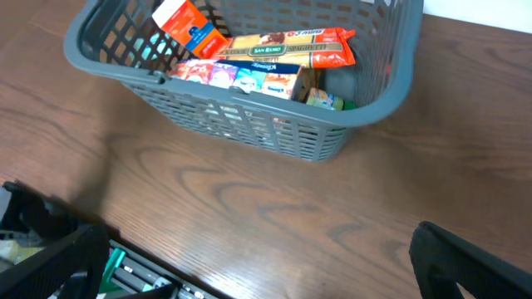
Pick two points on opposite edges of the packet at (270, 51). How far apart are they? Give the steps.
Actual size ~ 26.2 cm
Edges: (213, 55), (349, 46)
Apparent size = sqrt((349 - 213)**2 + (55 - 46)**2) = 136 px
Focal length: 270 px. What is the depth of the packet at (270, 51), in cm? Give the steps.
Depth = focal length * actual size / apparent size = 270 * 26.2 / 136 = 52.0 cm
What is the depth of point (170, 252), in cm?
51.3
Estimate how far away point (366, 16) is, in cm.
43.7
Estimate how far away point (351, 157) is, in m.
0.531
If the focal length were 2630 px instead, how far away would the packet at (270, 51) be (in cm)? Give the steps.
Depth = focal length * actual size / apparent size = 2630 * 26.2 / 136 = 506.7 cm
